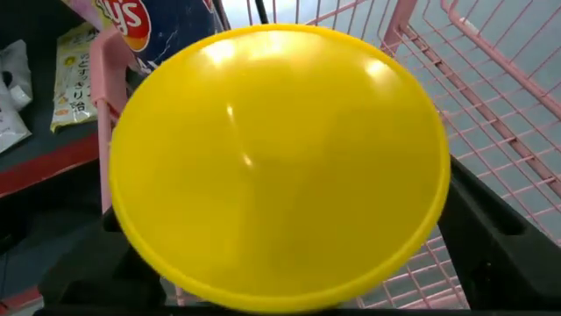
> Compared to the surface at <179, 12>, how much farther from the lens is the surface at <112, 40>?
Around 7.3cm.
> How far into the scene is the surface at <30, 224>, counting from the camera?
Around 89.1cm.
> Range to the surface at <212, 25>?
Around 19.3cm.
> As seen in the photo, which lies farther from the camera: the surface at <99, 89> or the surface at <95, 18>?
The surface at <95, 18>.
